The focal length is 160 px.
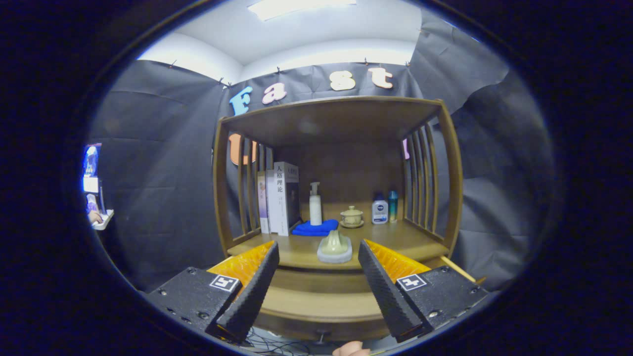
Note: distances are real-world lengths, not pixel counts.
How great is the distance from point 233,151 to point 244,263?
1175 millimetres

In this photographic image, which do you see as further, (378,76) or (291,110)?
(378,76)

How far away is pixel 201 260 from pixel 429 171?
1.428 meters

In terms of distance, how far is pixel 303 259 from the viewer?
12.06 inches

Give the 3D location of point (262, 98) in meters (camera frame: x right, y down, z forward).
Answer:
(-0.466, -0.758, 1.049)

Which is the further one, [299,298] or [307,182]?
[307,182]

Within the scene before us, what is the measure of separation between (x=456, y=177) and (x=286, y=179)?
18.00 inches

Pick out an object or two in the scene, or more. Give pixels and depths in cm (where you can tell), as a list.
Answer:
- pale ceramic dish [351,217]: 52.2 cm
- brown wooden cabinet [447,163]
- table [405,242]: 34.5 cm

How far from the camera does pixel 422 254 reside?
258 millimetres

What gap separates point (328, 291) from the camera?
0.883ft

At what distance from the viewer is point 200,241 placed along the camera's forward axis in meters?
0.792

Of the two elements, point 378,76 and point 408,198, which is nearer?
point 408,198

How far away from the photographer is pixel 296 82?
0.987 metres

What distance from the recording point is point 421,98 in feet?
2.700

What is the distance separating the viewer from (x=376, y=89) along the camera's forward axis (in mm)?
872

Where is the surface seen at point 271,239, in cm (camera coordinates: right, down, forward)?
(-15.0, 20.2, 43.4)

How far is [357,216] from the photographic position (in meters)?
0.523

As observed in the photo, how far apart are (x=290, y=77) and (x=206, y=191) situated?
3.938 feet
